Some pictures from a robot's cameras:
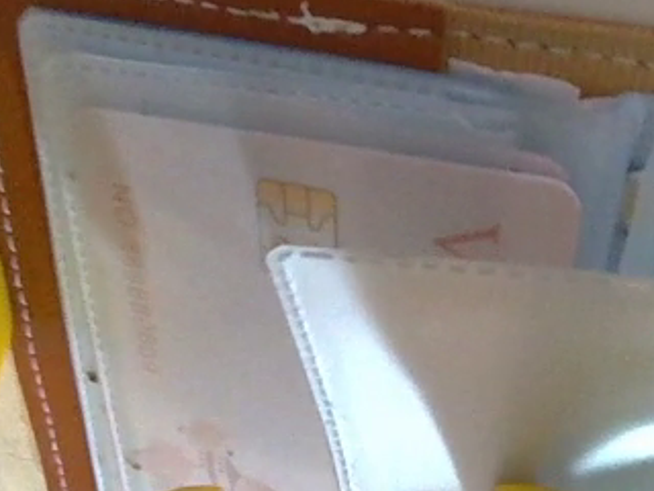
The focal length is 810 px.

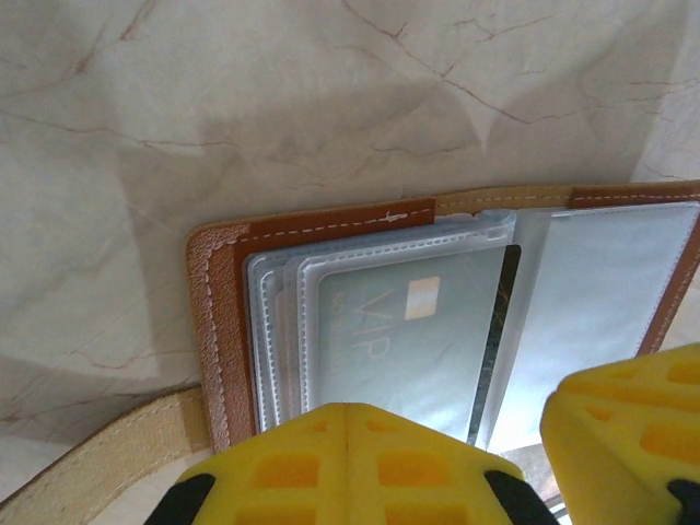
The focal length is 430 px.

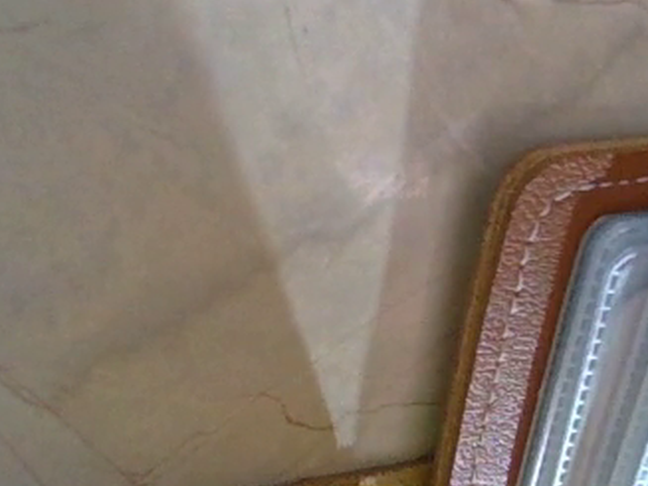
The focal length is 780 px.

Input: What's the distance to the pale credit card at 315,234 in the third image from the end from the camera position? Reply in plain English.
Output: 8.2 centimeters, roughly.
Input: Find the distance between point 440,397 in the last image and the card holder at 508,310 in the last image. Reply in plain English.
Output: That's roughly 1.5 centimeters.
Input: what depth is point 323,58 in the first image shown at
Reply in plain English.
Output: Maybe 7.7 centimeters.
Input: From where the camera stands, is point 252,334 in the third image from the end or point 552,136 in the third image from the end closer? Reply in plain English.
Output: Point 552,136 in the third image from the end, it seems.
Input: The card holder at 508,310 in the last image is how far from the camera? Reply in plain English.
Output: Its depth is about 8.0 centimeters.
